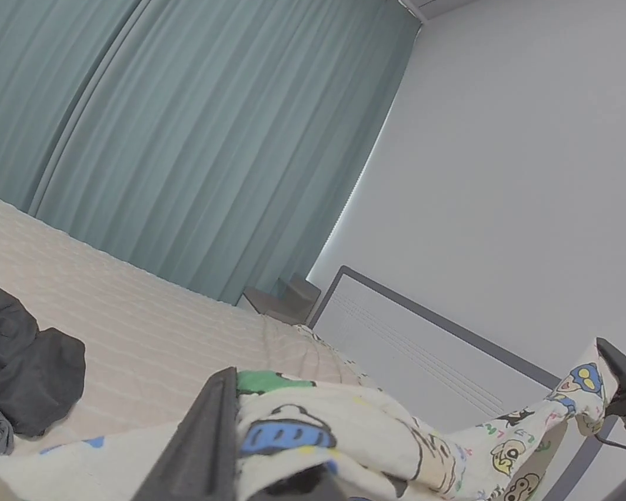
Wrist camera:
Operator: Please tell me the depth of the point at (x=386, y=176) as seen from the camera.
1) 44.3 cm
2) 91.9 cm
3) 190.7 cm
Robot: 3
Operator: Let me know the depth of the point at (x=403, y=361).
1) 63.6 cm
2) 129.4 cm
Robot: 2
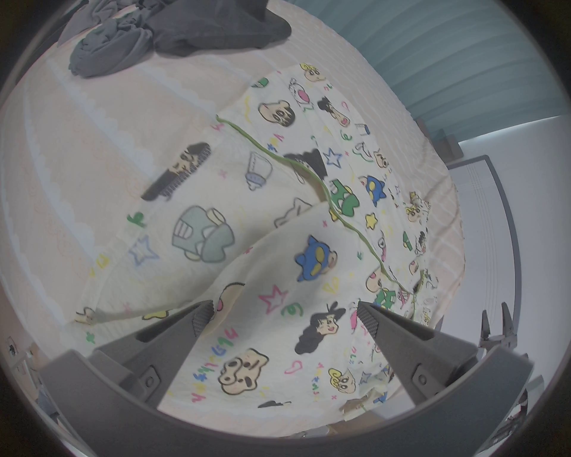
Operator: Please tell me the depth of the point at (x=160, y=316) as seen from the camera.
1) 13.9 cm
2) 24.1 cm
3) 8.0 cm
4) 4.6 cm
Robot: 3
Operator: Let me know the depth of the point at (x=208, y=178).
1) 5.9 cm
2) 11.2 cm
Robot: 2
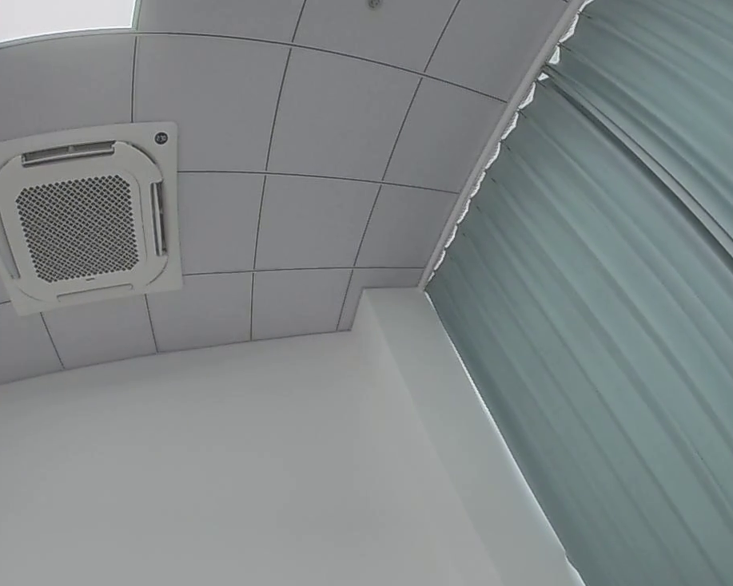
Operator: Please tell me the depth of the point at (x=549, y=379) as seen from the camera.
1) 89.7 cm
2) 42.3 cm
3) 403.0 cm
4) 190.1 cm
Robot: 4
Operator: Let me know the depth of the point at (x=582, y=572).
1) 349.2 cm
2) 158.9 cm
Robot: 2
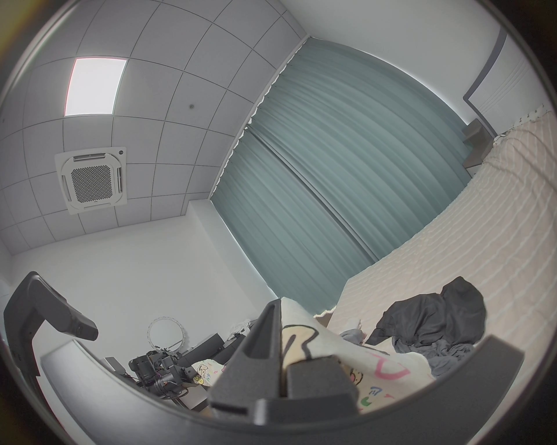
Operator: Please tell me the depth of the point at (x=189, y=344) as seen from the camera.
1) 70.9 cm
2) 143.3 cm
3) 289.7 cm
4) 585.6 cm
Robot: 2
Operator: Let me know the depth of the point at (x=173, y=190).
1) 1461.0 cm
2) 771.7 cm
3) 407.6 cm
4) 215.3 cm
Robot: 4
